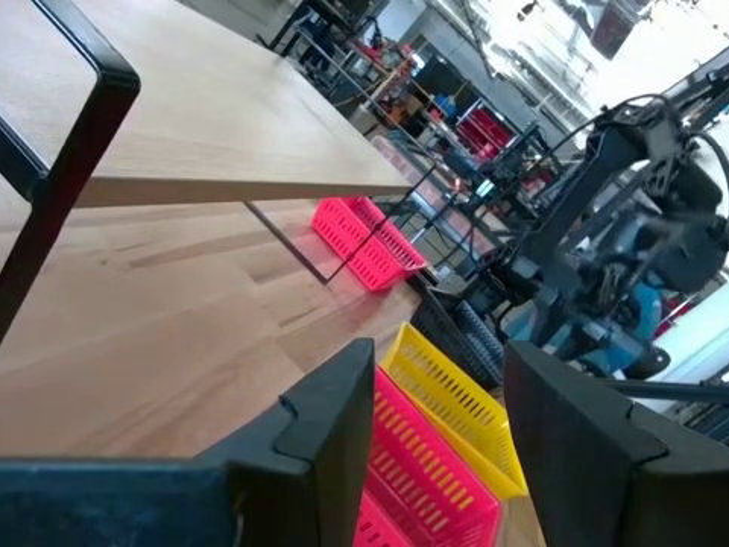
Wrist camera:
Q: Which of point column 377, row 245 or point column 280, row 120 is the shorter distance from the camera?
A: Point column 280, row 120
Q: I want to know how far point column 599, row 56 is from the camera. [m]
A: Approximately 3.144 m
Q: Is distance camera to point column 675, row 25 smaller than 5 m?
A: Yep
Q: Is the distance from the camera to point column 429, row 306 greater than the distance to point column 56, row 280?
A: Yep
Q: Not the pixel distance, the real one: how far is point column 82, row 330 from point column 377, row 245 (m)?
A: Approximately 0.386 m
